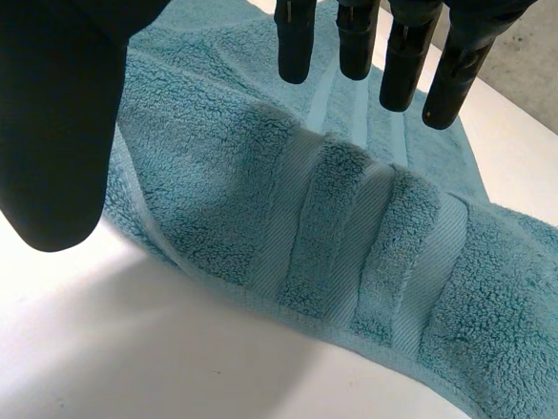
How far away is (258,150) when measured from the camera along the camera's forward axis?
181 millimetres

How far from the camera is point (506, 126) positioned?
1.715 feet

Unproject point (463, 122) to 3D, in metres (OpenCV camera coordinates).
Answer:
(0.225, -0.106, 0.455)

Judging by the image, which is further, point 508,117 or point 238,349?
point 508,117

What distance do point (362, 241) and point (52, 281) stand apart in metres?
0.134

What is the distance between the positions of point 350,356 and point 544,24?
2.123 feet

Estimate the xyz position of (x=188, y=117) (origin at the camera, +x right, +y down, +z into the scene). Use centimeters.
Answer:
(-4.4, -4.4, 18.2)

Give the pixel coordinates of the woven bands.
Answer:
(361,252)

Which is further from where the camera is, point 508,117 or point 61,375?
point 508,117

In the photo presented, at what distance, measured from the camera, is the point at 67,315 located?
0.462 feet

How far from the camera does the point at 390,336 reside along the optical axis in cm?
18.0

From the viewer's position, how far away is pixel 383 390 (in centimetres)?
17.1

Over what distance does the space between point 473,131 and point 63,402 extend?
47.5 cm

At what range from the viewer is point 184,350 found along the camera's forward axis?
0.490 feet

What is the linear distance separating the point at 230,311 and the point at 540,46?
67.0 centimetres

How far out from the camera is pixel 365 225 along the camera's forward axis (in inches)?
7.17

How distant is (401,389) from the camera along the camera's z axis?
174 millimetres

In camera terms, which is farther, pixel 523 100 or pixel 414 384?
pixel 523 100
